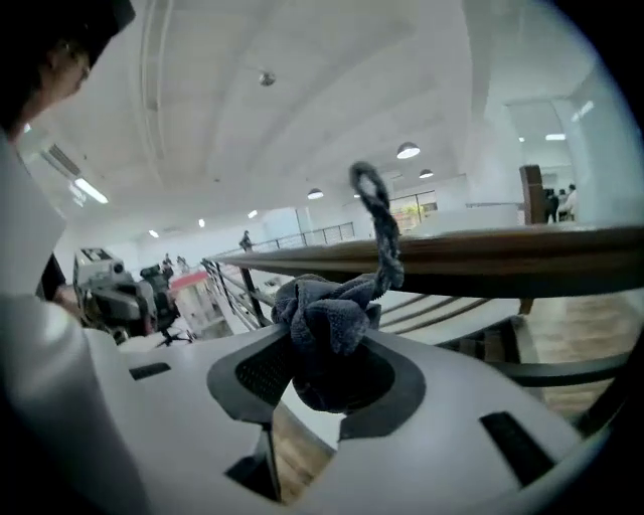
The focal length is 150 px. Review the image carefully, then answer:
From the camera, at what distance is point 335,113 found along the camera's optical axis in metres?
2.480

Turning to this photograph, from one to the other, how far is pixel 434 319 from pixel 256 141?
4556 millimetres

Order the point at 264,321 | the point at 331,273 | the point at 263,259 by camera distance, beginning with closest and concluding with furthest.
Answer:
the point at 331,273 → the point at 263,259 → the point at 264,321

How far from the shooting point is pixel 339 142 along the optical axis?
346.1 centimetres

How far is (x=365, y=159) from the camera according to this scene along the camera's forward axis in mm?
4371

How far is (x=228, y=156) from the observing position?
304.5cm

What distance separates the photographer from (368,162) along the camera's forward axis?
4567mm

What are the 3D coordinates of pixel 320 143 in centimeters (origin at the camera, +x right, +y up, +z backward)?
(-1.9, 287.4, -343.1)

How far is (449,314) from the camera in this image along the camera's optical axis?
1.227m

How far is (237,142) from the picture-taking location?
271.4 cm

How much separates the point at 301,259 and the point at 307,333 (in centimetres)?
23.7

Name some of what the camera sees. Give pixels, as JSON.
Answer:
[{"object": "dark blue-grey fleecy cloth", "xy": [326, 328]}, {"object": "dark brown curved wooden handrail", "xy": [523, 261]}]

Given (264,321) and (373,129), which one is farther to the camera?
(373,129)

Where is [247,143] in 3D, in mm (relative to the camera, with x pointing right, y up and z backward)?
(-1708, 2554, -2837)

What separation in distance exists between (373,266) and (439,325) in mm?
1824

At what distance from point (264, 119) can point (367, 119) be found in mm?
2242

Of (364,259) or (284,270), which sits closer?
(364,259)

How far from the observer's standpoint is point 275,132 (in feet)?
9.012
